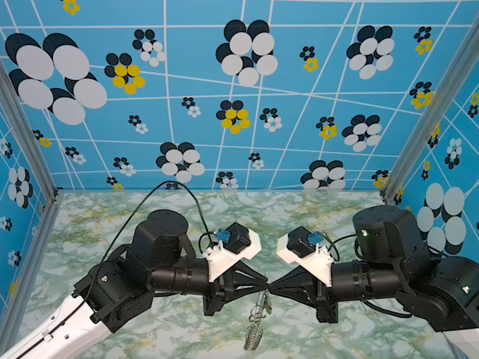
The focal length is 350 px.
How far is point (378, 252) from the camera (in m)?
0.466
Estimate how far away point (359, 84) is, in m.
0.963
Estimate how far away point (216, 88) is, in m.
0.979
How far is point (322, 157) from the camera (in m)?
1.158
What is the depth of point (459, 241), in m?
0.926
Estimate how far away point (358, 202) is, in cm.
119.5
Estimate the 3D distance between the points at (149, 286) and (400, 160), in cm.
101.8
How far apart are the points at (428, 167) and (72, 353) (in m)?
1.103
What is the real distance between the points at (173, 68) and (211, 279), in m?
0.658
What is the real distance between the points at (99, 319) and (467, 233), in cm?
94.5
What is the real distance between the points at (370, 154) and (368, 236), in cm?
80.2
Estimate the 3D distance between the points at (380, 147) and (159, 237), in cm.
95.1
